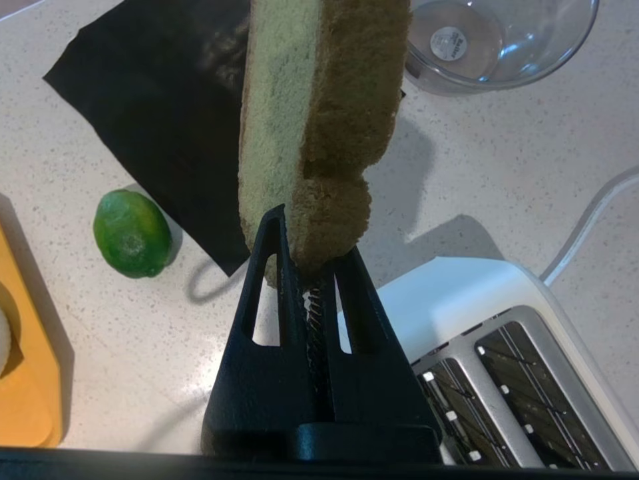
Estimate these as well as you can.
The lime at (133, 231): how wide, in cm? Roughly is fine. I'd estimate 8 centimeters.
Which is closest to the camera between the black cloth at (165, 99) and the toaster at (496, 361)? The toaster, it seems.
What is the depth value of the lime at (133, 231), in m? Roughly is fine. It's roughly 0.36 meters from the lens.
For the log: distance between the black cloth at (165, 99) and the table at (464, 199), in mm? I get 299 millimeters.
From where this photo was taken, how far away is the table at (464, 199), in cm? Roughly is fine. The camera is 41 centimeters from the table at (464, 199).
